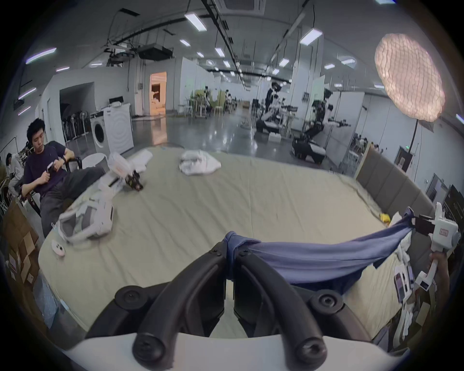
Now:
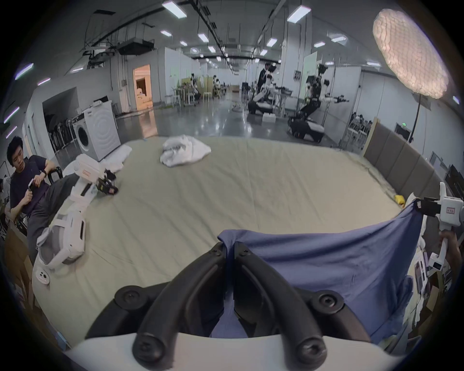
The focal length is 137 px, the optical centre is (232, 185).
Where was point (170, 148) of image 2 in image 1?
[188, 160]
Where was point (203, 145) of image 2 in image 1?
[215, 160]
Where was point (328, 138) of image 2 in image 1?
[329, 160]
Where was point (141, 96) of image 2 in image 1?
[154, 102]
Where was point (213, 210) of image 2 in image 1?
[221, 210]
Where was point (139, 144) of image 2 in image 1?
[158, 151]
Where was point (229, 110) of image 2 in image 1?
[238, 126]
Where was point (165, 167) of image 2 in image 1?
[184, 175]
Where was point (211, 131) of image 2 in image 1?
[218, 145]
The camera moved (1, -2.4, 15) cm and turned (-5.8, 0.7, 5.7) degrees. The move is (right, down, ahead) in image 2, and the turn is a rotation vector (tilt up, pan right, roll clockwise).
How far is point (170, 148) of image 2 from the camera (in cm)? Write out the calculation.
In image 1: (188, 160)
Lens distortion: too large to triangulate
Depth ≈ 58.0 cm
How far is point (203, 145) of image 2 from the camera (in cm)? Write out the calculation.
In image 1: (215, 160)
Lens distortion: small
Corrected for the turn = (215, 160) rotated by (5.8, -0.7, -5.7) degrees = (210, 147)
Parallax in x = 210 - 203 = 7 px, too small to triangulate
Depth ≈ 66.1 cm
